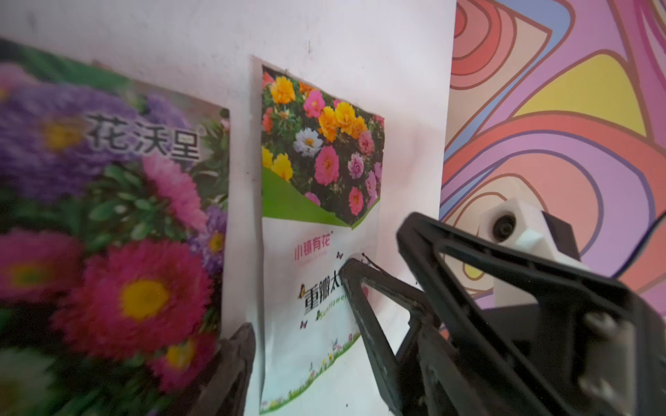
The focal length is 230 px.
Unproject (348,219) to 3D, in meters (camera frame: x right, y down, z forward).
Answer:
(0.009, 0.009, 0.151)

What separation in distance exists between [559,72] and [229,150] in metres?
0.390

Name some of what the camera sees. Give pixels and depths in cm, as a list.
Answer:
- aster packet (108, 216): 6.5 cm
- white counter (323, 36): 11.8 cm

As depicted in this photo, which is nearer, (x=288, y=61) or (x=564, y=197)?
(x=288, y=61)

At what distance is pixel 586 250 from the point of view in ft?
0.900

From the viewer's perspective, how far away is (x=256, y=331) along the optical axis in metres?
0.106

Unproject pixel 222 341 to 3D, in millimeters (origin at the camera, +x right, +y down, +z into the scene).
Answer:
(-44, 50, 92)

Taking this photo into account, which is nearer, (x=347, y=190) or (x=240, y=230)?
(x=240, y=230)

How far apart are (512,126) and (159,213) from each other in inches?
15.52

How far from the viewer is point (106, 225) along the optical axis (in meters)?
0.065

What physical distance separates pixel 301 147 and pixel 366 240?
0.282 ft

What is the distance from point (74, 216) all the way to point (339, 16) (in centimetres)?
13.7

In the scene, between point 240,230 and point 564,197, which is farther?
point 564,197

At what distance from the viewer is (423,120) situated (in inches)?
9.17

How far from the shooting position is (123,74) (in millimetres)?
64

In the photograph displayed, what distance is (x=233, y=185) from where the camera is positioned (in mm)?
91

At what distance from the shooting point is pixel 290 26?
103mm

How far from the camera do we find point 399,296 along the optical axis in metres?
0.158
